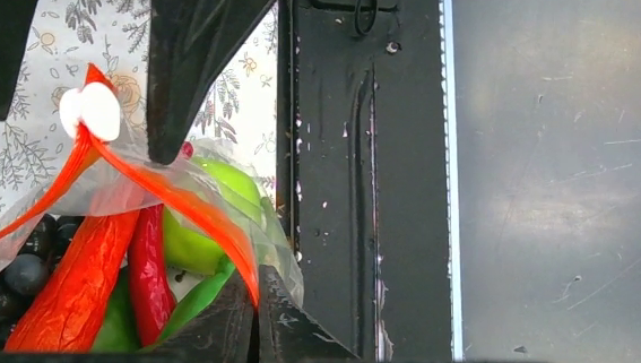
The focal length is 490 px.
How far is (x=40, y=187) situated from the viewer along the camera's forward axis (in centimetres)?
31.1

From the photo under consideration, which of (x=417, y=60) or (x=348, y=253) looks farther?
(x=417, y=60)

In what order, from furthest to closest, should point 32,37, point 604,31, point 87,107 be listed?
point 604,31 > point 32,37 > point 87,107

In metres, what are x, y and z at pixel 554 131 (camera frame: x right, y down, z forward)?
(0.190, -0.040, 0.426)

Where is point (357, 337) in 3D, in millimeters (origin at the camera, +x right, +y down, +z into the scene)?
(27, 115, 356)

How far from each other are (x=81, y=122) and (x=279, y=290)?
68 mm

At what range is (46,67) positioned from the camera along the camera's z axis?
0.330 meters

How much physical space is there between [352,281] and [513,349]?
141mm

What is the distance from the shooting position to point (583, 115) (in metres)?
0.436

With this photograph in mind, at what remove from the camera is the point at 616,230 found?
1.402 ft

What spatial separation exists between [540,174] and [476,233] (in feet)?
0.250

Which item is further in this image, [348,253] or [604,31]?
[604,31]

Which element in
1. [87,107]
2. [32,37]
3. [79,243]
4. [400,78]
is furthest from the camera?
[400,78]

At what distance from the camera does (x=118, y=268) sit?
0.229 metres

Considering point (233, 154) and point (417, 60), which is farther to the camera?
point (417, 60)

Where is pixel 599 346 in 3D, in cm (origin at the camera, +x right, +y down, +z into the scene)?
(22.2, 13.3, 40.7)

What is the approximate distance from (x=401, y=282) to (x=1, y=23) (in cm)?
30.3

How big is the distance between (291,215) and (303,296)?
60 mm

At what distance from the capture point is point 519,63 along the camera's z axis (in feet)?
1.402

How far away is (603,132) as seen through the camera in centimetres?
43.8

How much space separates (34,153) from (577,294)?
42.9cm

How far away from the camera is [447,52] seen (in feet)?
1.350

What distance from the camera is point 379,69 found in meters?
0.392
